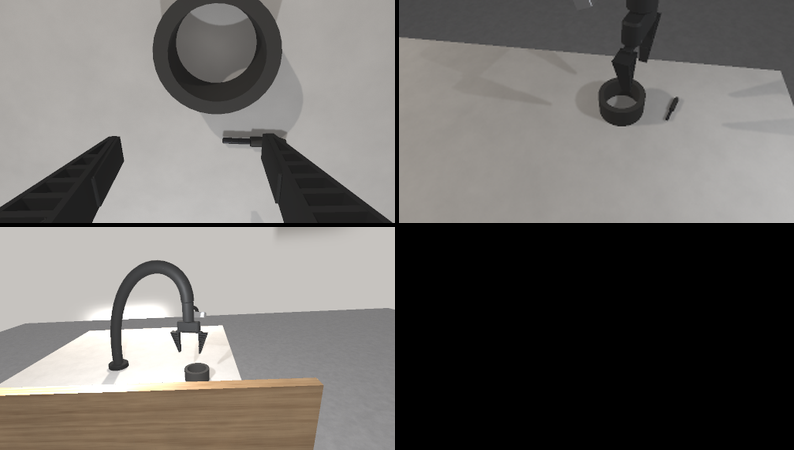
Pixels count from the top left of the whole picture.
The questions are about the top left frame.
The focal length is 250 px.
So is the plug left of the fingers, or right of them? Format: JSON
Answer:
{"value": "right"}
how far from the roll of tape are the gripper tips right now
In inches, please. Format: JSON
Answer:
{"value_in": 4.1}
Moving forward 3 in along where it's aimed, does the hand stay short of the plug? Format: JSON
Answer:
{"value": true}
